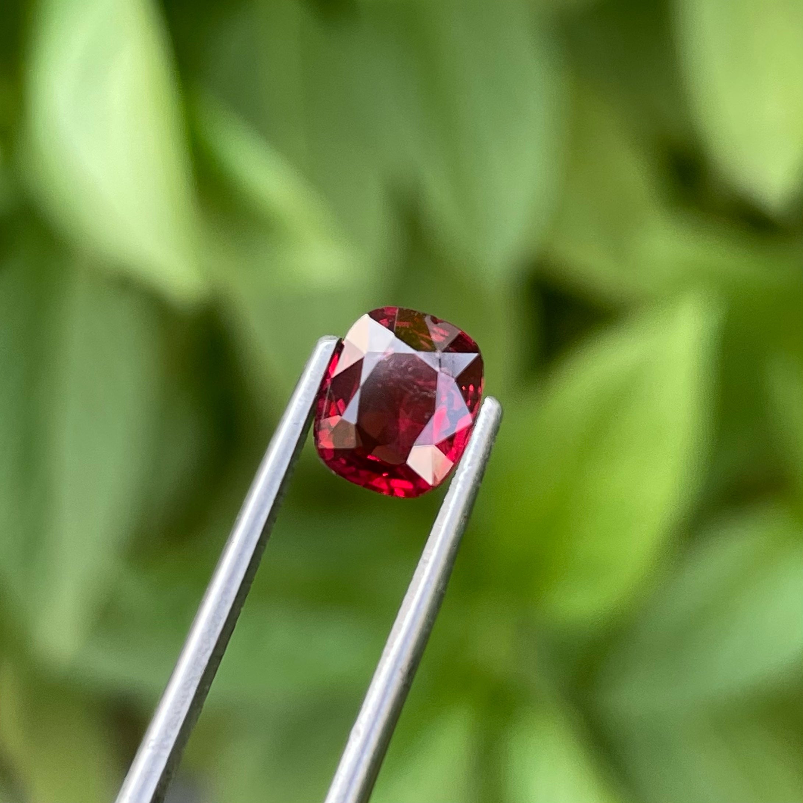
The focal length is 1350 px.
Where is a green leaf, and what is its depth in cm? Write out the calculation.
Position in the image: (605, 463)
Opposite edges: (540, 603), (689, 297)
Apparent span = √((689 - 540)² + (603 - 297)²) = 340 px
Real span ≈ 4.0 cm
Depth = focal length · real span / apparent span = 1350 · 4.0 / 340 = 15.9 cm
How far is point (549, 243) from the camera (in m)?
0.19
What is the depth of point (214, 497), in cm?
19.3
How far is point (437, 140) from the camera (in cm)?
16.9
